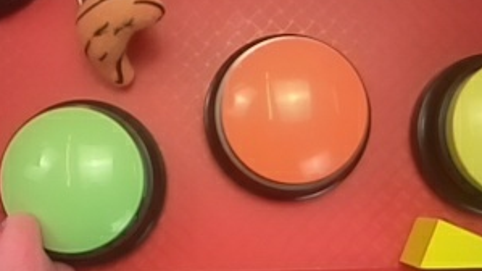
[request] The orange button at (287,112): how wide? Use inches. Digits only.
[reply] 3.1
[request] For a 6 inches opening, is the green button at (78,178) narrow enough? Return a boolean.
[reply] True
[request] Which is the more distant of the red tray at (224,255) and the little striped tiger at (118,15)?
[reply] red tray
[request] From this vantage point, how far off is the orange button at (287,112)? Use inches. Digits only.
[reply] 10.1
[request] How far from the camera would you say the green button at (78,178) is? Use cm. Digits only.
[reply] 25.5
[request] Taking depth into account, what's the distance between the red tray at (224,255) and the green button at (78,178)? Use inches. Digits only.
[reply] 3.4
